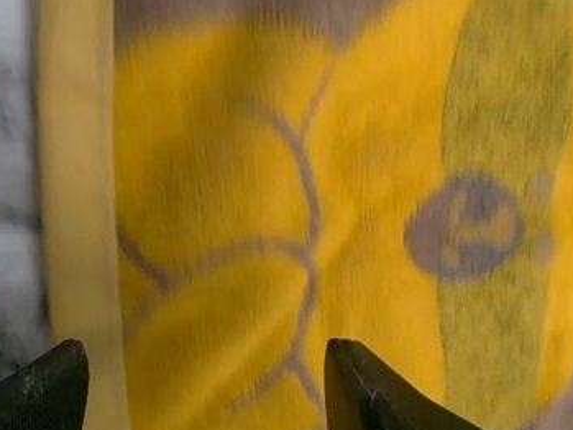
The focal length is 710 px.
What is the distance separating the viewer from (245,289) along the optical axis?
7.28 inches

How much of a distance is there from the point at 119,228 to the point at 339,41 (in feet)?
0.244

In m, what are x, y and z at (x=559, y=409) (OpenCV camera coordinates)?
(0.099, 0.071, 0.261)

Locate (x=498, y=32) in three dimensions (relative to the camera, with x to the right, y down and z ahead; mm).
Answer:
(61, -53, 214)

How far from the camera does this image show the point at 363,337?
20.8 centimetres

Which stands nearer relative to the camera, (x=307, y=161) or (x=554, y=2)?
(x=307, y=161)

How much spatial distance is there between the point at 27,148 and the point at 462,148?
124mm

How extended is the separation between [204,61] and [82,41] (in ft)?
0.095

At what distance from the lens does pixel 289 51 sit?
18.1 cm

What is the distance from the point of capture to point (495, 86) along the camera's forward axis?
0.216 meters

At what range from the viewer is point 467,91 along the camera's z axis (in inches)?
8.32

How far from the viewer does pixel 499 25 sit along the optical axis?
0.214 metres

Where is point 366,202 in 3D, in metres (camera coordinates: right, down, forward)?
(0.022, -0.003, 0.201)

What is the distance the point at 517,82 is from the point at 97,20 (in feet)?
0.421

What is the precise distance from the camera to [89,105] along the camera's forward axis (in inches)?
6.20

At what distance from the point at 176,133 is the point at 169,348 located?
5.4cm

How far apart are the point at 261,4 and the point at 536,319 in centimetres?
14.3

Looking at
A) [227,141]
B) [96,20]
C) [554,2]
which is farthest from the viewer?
[554,2]

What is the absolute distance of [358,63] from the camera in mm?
191

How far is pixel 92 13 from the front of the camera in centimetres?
15.5

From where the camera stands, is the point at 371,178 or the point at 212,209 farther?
the point at 371,178

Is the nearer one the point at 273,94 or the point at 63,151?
the point at 63,151

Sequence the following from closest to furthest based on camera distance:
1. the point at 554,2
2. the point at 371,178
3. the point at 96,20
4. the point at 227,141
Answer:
the point at 96,20, the point at 227,141, the point at 371,178, the point at 554,2
